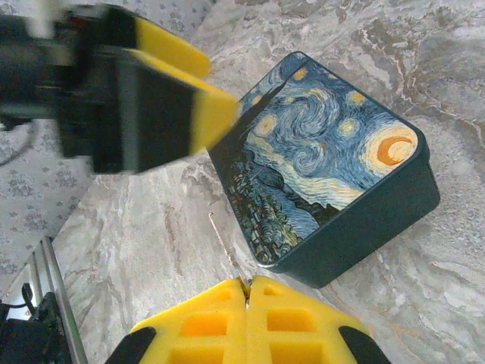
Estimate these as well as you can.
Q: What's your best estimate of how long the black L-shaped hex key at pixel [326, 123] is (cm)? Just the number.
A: no black L-shaped hex key visible
